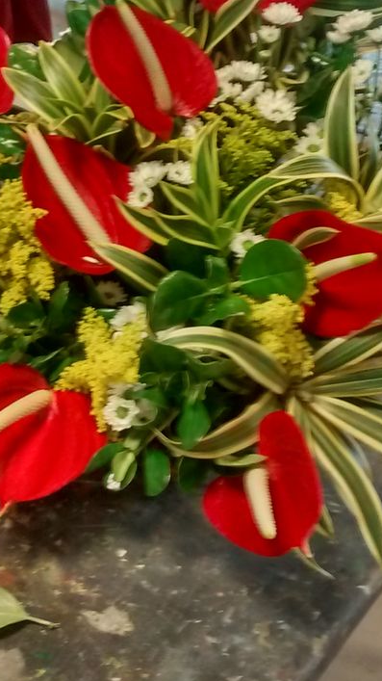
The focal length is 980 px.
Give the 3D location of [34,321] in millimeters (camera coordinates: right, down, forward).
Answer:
(-113, -14, 706)

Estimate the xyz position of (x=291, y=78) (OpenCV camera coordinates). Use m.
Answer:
(0.08, -0.21, 0.77)

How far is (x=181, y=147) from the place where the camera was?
0.68 m

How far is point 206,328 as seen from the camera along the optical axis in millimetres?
639

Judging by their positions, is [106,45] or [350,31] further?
[350,31]

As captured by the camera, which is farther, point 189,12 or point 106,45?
point 189,12

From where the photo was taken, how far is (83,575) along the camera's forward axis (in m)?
0.67

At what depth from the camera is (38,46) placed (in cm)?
78

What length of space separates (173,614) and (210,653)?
0.12 ft

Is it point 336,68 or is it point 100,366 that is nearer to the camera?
point 100,366

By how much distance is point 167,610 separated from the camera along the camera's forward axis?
25.9 inches

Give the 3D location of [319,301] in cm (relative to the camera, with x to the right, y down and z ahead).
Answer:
(9, -3, 68)

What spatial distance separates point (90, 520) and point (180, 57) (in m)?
0.33

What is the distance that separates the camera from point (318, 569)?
66 cm

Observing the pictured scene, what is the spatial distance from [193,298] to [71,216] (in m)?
0.10

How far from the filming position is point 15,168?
2.33ft

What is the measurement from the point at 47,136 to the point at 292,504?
0.29 m

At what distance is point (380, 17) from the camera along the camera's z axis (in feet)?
2.54

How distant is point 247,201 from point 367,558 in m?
0.26

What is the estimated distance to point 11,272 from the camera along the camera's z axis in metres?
0.70

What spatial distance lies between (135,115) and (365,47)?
26cm
